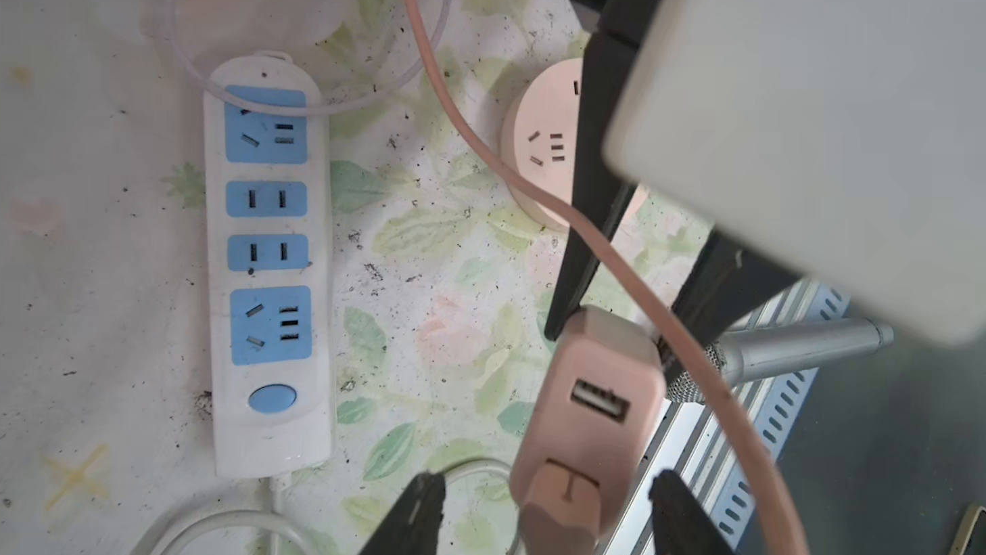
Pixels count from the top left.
**Question:** Is the white power strip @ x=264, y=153 inside 10 centimeters of the manipulator's finger tips? Return a boolean.
**Answer:** false

**Question:** The gripper tips — how far from the USB port @ x=597, y=398?
**Answer:** 2.3 centimeters

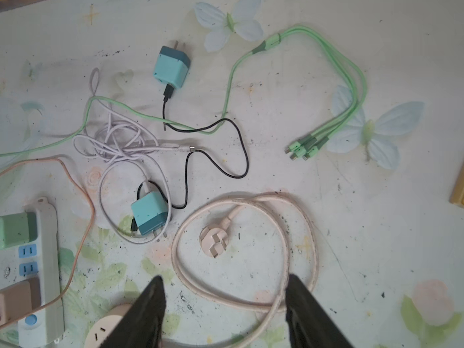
**Question:** Is the power strip @ x=42, y=327 inside 80 centimeters of the manipulator's finger tips? Return a boolean.
**Answer:** true

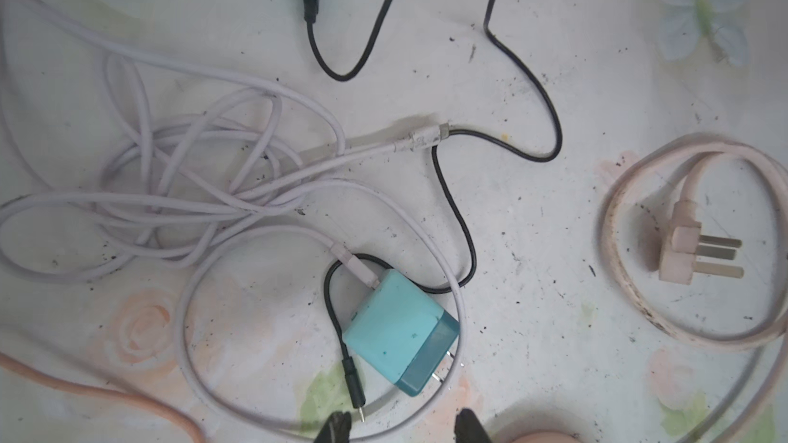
**Question:** Is the plug @ x=686, y=245 inside 15 centimeters of the manipulator's finger tips? Return a boolean.
**Answer:** false

